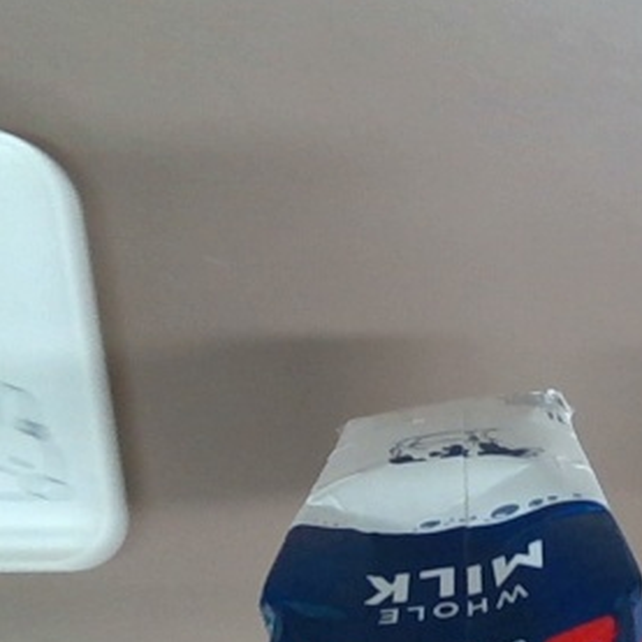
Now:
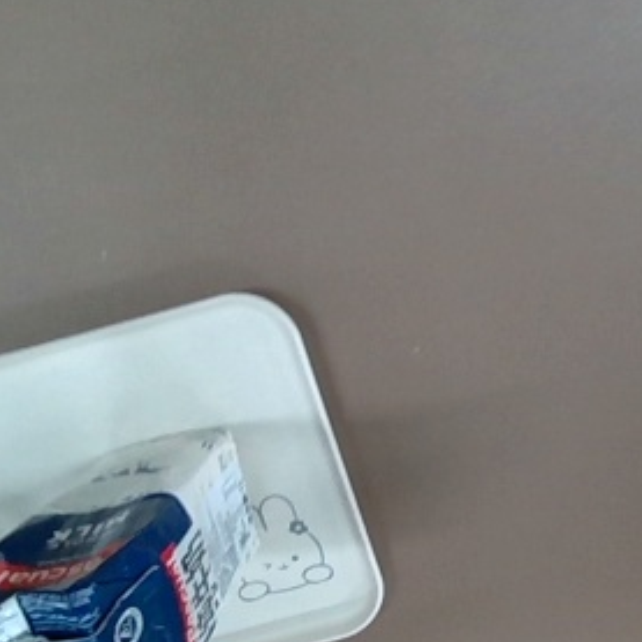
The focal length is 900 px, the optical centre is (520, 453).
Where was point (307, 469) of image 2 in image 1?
[56, 363]
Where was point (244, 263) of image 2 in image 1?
[24, 93]
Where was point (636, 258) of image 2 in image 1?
[503, 225]
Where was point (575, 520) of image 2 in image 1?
hidden
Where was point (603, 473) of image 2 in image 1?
hidden
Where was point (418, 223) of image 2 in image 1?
[251, 108]
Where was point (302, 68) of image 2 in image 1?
out of view
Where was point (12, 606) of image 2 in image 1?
out of view
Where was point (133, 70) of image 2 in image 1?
out of view
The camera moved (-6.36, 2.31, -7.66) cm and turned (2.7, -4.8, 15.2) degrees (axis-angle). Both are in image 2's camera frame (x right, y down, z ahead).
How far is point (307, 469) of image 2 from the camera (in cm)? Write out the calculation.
Match in image 1: (56, 363)
Lens distortion: small
Without the rotation = (56, 363) rotated by (-2.7, 4.8, -15.2) degrees = (146, 518)
Parallax in x = 146 - 307 = -161 px
Pixels from centre = 146 - 520 = -374 px
Depth = (focal length * move right - pixels from centre * move ahead) / parallax = (900 * (-6.36) - (-374) * (-7.66)) / (-161) = (-5724 - 2864.84) / (-161) = -8588.84 / (-161) = 53.3 cm
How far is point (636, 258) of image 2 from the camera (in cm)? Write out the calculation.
Match in image 1: (503, 225)
Lens distortion: small
Without the rotation = (503, 225) rotated by (-2.7, 4.8, -15.2) degrees = (524, 272)
Parallax in x = 524 - 636 = -112 px
Pixels from centre = 524 - 520 = 4 px
Depth = (focal length * move right - pixels from centre * move ahead) / parallax = (900 * (-6.36) - 4 * (-7.66)) / (-112) = (-5724 - (-30.64)) / (-112) = -5693.36 / (-112) = 50.8 cm
